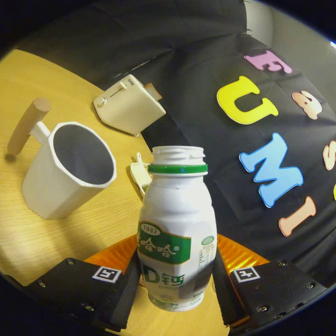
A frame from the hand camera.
Subtracting the depth of the bottle at (176, 233) from that of point (229, 196) gives twenty-four inches.
From the lens, point (107, 263) is about three inches away.
In this image, point (294, 176) is behind point (134, 217) by roughly twelve inches.
Measured from the camera, the farther of the white toaster at (128, 105) and point (173, 73) is point (173, 73).
As far as I can tell, point (229, 172) is twenty-seven inches from the camera.
The 3D distance between the bottle at (176, 233) and the white toaster at (128, 105) comes to sixteen inches.
In this image, the depth of point (140, 147) is roughly twenty-three inches.
The vector from point (229, 196) to point (229, 172) has a length of five inches.
